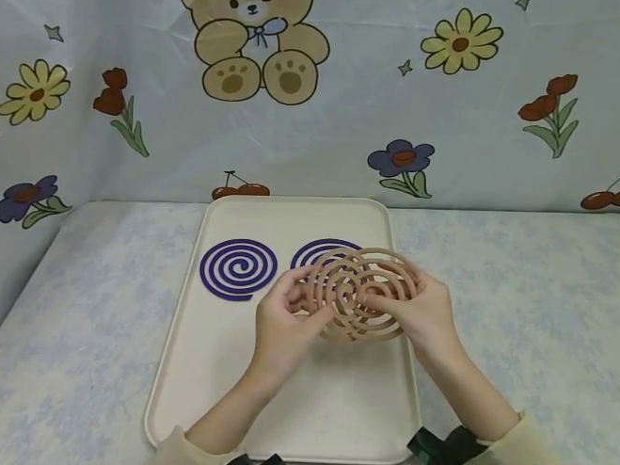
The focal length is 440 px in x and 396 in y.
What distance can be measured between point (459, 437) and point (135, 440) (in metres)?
0.336

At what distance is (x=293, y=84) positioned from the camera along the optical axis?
0.578m

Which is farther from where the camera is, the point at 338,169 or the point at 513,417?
the point at 338,169

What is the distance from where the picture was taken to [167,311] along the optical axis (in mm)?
610

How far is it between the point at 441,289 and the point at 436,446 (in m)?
0.161

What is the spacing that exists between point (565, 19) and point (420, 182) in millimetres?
307

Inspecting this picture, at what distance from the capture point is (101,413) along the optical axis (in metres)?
0.523

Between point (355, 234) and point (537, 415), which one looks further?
point (355, 234)

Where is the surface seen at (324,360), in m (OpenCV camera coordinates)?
(0.017, 0.174, 0.560)

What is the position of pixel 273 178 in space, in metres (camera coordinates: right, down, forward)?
(-0.060, -0.098, 0.723)

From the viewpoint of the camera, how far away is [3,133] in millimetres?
471

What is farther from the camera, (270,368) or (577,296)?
(577,296)

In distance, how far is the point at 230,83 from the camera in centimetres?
57.3

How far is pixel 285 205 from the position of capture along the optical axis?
2.471 ft

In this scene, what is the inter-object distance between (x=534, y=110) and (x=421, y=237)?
0.845 feet

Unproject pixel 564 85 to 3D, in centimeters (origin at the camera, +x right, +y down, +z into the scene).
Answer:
(33.3, -21.5, 57.0)

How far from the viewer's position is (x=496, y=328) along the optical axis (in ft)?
1.963

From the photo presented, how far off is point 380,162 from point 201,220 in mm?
312

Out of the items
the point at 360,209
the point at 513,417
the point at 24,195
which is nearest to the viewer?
the point at 513,417

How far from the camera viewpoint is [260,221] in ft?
2.387

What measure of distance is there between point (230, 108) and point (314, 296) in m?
0.327

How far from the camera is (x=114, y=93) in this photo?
2.036 ft

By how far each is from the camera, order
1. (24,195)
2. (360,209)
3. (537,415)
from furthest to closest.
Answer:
(360,209) → (24,195) → (537,415)
